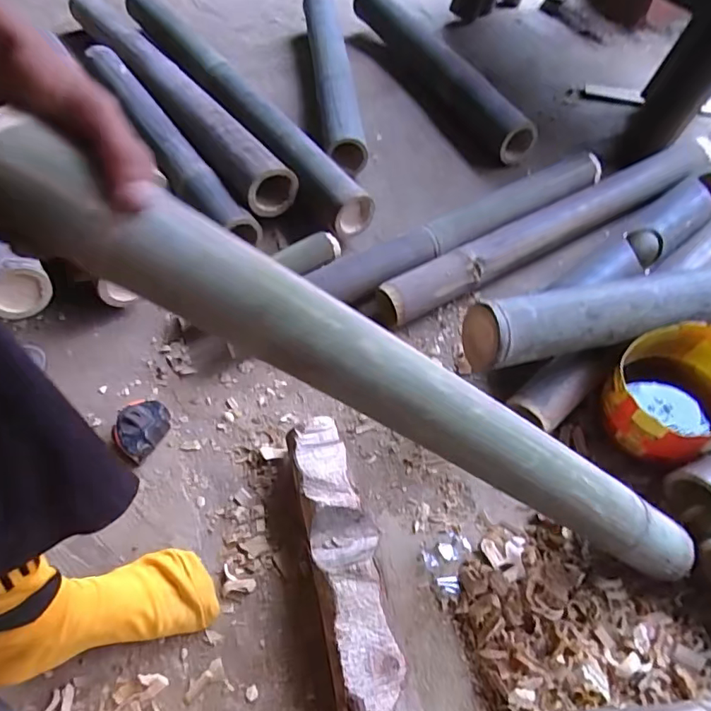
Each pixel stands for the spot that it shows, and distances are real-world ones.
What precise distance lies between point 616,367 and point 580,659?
30.7 centimetres

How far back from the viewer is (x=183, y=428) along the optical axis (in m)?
0.64

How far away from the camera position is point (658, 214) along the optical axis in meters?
0.73

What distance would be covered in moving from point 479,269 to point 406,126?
39.6cm

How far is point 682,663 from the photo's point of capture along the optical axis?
47.8 centimetres

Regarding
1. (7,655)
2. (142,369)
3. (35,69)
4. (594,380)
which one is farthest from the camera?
(142,369)

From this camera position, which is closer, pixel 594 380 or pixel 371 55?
pixel 594 380

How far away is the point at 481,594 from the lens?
0.52 meters

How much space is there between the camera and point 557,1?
1094mm

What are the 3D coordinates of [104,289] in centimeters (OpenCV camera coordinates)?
(-33.3, -8.6, 68.0)

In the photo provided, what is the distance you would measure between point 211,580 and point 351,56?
1.03m

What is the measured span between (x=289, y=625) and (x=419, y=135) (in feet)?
2.66

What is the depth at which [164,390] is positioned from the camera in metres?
0.68

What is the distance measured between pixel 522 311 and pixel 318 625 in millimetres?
382

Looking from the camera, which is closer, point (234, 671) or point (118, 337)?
point (234, 671)

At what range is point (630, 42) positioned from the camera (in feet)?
3.29

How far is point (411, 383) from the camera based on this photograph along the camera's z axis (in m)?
0.36

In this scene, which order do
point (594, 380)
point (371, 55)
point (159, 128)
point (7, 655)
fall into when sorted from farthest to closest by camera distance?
1. point (371, 55)
2. point (159, 128)
3. point (594, 380)
4. point (7, 655)

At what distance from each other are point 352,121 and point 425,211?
218mm

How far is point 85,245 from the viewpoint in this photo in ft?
0.93

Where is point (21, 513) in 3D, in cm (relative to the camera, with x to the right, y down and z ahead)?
(-21.8, 10.3, 32.6)

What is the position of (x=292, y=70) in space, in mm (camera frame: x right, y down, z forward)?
(-124, -559, 1039)

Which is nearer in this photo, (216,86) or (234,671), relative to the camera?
(234,671)
